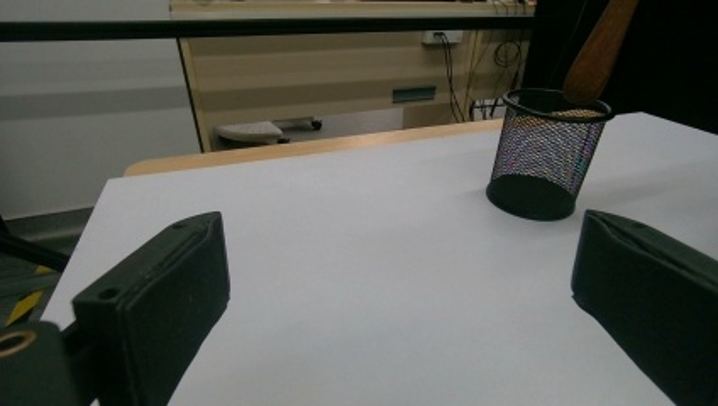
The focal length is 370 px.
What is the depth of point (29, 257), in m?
1.072
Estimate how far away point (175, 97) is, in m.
1.268
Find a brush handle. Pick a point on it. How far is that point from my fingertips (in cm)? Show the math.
Where the fingertips would meet: at (390, 227), depth: about 11.4 cm
Brush handle: at (591, 68), depth: about 30.0 cm
Ahead = object depth - fingertip depth = 30.0 - 11.4 = 18.6 cm
Right of the fingertips: about 18.1 cm
Down from the fingertips: about -11.8 cm
Straight-line distance = sqrt(ahead^2 + right^2 + down^2) = sqrt(18.6^2 + 18.1^2 + (-11.8)^2) = 28.5 cm
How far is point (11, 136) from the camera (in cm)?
114.9
